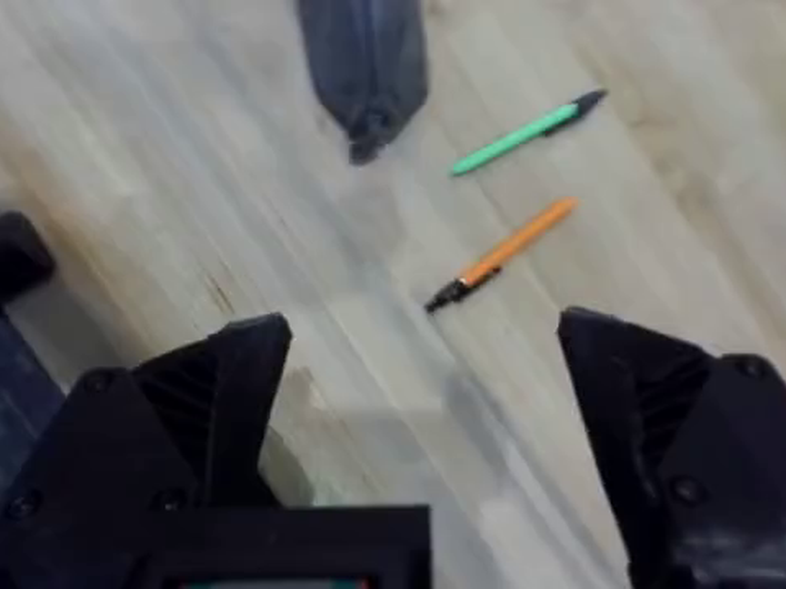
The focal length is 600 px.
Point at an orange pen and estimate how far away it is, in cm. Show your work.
Position in the image: (485, 269)
Opposite edges: (428, 312), (575, 200)
Size in the image = √((575 - 428)² + (312 - 200)²) = 185 px
True size ≈ 14.5 cm
Distance from the camera = focal length · true size / size in the image = 600 · 14.5 / 185 = 47.0 cm
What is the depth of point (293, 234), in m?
0.421
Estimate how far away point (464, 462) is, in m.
0.431
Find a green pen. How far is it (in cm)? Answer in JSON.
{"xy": [575, 108], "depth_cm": 47.0}
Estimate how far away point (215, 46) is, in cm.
42.2
